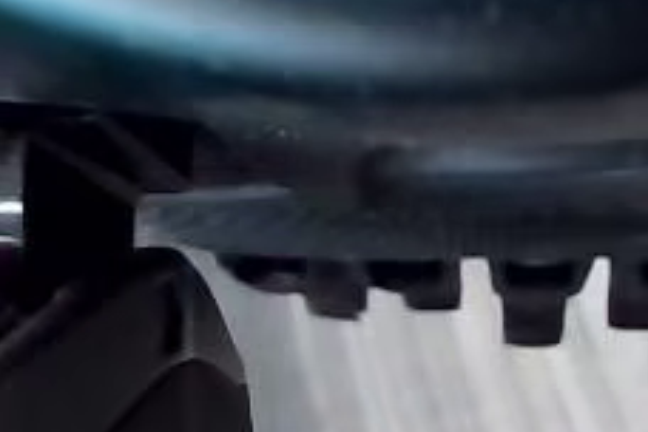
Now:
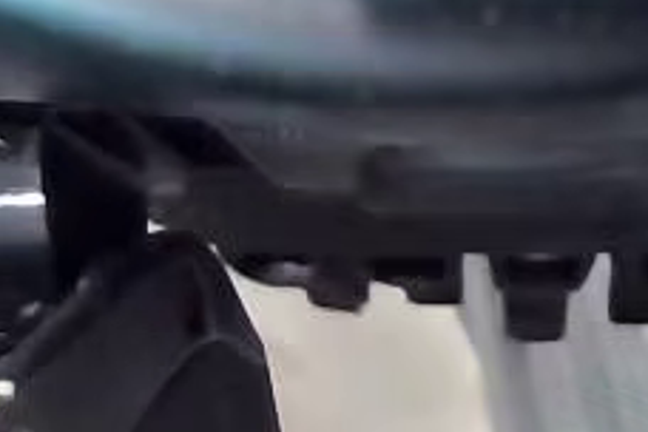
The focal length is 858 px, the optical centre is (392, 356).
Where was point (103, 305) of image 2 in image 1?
on the gripper
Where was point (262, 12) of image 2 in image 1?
moved
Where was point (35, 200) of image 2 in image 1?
moved
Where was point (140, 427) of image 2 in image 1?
on the gripper
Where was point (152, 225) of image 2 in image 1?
on the gripper
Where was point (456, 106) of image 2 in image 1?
on the gripper
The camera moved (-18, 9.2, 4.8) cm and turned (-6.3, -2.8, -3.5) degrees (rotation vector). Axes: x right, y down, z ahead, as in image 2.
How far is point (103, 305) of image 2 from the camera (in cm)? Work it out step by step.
In image 1: it moves with the camera, so can't triangulate
Depth ≈ 5.7 cm
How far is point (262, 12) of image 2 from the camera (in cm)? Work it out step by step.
In image 1: it moved, so can't triangulate
Depth ≈ 4.8 cm
